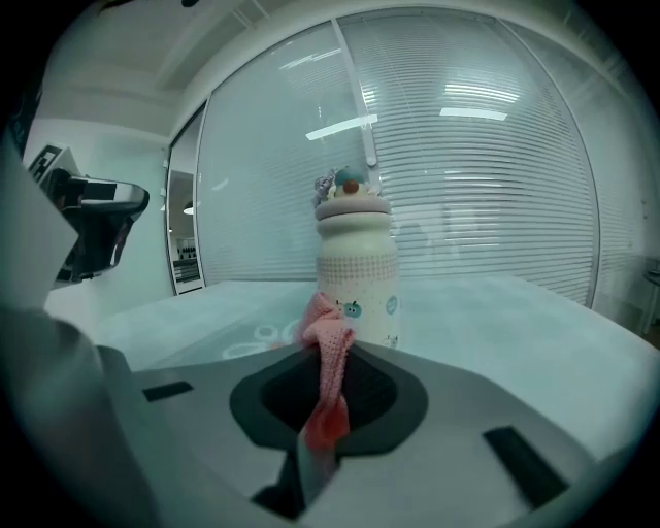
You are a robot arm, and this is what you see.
Prompt: Does the pink cloth at column 331, row 360 or the spot at column 269, row 307 sit farther from the camera?
Response: The more distant is the spot at column 269, row 307.

Prompt: Does the spot at column 373, row 245 or the spot at column 385, row 127 sit farther from the camera?
Response: The more distant is the spot at column 385, row 127.

Prompt: Does the spot at column 213, row 244 or the spot at column 276, row 259 sit farther from the camera?
Response: The more distant is the spot at column 213, row 244.

